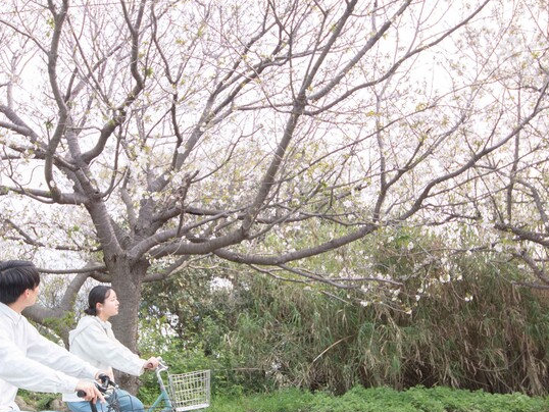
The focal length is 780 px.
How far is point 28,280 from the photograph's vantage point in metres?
4.12

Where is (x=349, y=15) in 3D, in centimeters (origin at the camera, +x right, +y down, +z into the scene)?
(55, -140, 587)

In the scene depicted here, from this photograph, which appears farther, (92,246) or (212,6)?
(92,246)

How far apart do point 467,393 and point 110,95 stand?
5.32 m

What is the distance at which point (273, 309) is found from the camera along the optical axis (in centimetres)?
1031

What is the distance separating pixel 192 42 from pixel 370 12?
1.67 meters

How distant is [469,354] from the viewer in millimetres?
9800

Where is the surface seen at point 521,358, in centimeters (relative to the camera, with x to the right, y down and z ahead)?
(312, 192, 969)

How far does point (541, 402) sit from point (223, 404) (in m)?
3.68

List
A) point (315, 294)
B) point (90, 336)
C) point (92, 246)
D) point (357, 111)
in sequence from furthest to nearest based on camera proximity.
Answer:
point (315, 294) → point (92, 246) → point (357, 111) → point (90, 336)

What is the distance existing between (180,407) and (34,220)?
148 inches

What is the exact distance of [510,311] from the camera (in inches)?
381

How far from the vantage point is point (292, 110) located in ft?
19.7

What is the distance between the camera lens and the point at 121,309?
7.37 meters

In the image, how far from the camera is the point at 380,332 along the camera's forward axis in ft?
31.7

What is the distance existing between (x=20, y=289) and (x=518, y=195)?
17.9 ft

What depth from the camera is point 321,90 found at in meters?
6.05

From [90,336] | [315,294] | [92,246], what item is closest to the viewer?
[90,336]

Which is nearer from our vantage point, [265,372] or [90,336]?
[90,336]

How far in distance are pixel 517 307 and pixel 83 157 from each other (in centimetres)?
576

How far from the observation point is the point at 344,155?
7028mm

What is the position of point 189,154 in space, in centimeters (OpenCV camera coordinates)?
(-75, -45, 699)

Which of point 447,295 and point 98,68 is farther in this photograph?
point 447,295
